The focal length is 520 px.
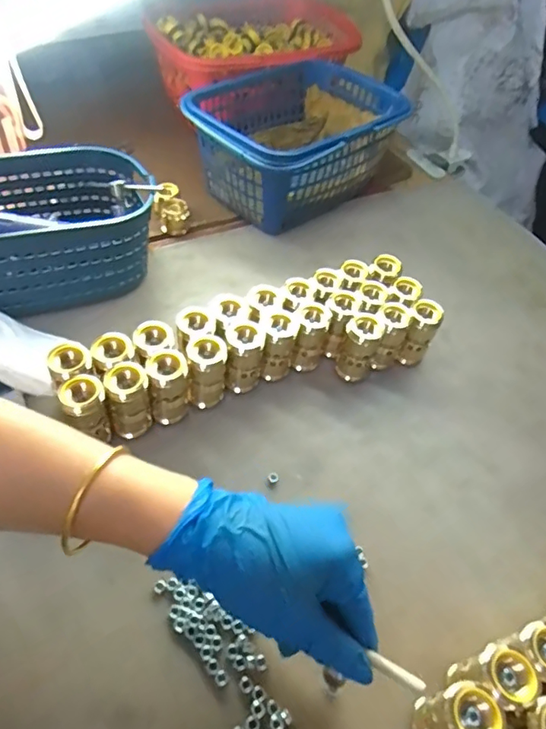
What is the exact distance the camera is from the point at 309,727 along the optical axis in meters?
0.307

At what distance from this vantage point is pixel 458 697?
0.278 m

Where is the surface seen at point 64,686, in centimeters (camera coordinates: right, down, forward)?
(-12.6, 19.3, 31.1)

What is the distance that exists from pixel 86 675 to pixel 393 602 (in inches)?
8.08

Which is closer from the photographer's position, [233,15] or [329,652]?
[329,652]

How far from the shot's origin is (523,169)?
102.9 cm

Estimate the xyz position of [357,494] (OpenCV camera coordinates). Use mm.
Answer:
(67, 103, 410)

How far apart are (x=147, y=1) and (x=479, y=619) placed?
78.2 cm

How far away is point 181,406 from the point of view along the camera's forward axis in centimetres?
42.4

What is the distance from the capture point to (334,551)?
0.270m

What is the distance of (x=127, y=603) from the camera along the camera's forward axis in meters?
0.338

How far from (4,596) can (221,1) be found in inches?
30.16

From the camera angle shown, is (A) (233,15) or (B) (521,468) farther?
(A) (233,15)

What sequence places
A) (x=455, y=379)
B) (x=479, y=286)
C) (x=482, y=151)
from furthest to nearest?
(x=482, y=151)
(x=479, y=286)
(x=455, y=379)

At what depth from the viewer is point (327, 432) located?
1.457 ft

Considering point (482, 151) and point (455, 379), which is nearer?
point (455, 379)

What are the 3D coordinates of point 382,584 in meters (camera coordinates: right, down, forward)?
(0.078, 0.157, 0.369)

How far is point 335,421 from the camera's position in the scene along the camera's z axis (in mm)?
452

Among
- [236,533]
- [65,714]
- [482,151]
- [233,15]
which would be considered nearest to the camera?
[236,533]

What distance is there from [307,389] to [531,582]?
0.229m

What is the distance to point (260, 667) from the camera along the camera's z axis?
32.2 cm

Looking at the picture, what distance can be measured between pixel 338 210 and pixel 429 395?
0.914 ft

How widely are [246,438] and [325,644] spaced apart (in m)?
0.186
